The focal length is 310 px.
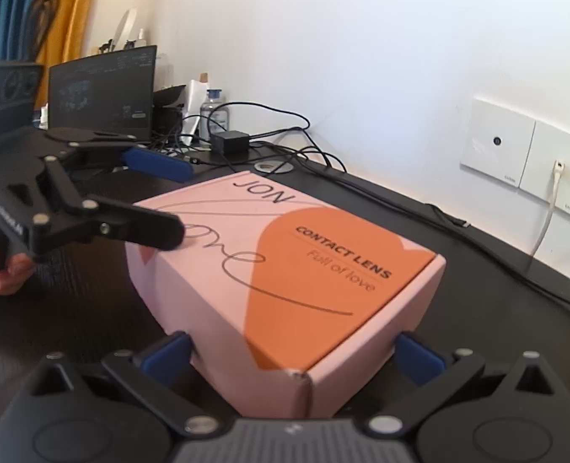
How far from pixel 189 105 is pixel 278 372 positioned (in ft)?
2.641

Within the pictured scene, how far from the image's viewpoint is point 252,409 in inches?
4.23

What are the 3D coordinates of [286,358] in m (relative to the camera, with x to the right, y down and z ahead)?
(0.000, 0.039, 0.090)

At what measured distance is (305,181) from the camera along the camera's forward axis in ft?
1.438

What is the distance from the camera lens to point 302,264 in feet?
0.430

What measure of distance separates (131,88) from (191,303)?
69.6 centimetres

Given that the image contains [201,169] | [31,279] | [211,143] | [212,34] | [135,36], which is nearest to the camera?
[31,279]

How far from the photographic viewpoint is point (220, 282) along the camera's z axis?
12.0 cm

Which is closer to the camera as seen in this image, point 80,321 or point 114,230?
point 114,230

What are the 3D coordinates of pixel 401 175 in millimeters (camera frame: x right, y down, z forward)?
(168, -85, 430)

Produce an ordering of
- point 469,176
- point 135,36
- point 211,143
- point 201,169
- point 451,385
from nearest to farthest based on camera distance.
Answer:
point 451,385, point 469,176, point 201,169, point 211,143, point 135,36

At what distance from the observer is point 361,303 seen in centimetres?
11.1

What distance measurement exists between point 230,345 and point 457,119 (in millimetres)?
388

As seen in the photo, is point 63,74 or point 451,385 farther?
point 63,74

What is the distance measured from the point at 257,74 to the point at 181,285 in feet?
1.983

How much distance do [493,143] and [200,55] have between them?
772 mm

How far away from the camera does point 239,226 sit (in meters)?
0.160

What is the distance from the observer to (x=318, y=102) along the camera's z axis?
51.1 cm

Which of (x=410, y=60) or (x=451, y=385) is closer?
(x=451, y=385)

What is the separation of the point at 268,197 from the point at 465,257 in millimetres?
217

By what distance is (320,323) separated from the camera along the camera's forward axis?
10.2 centimetres

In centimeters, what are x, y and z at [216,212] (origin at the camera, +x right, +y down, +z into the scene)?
(-3.9, -1.1, 17.3)

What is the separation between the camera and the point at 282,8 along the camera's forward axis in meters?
0.506
